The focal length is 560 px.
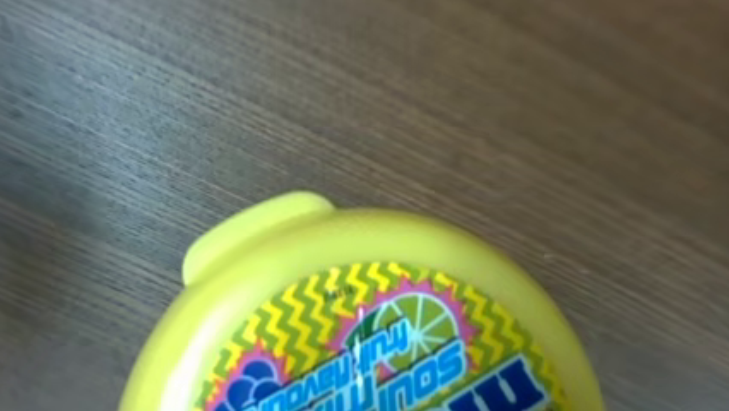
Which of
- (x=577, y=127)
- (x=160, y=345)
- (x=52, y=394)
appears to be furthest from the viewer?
(x=577, y=127)

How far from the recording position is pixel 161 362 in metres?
0.065

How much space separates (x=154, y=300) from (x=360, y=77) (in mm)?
109

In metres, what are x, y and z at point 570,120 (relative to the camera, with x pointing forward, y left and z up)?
(0.213, -0.080, 0.033)

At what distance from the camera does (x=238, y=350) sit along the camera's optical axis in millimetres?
65

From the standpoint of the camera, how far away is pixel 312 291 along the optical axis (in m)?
0.068

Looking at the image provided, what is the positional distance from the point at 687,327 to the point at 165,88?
0.216 metres

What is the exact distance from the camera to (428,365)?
65mm

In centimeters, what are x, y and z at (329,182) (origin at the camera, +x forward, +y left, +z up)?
(20.4, 1.3, 0.8)

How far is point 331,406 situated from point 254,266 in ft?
0.063

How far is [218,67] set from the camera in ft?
0.675

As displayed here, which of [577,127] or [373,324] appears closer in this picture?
[373,324]

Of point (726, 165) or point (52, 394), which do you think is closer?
point (52, 394)

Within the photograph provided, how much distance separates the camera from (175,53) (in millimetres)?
205

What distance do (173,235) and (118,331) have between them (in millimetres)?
38

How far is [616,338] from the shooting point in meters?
0.205

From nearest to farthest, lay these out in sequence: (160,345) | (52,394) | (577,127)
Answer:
1. (160,345)
2. (52,394)
3. (577,127)

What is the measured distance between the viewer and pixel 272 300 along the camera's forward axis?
0.067 metres

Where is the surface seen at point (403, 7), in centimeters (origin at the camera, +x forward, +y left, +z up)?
(21.3, -1.5, 7.6)

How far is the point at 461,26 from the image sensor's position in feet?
0.703

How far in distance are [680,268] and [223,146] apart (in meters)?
0.179

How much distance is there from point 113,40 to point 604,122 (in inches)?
7.37
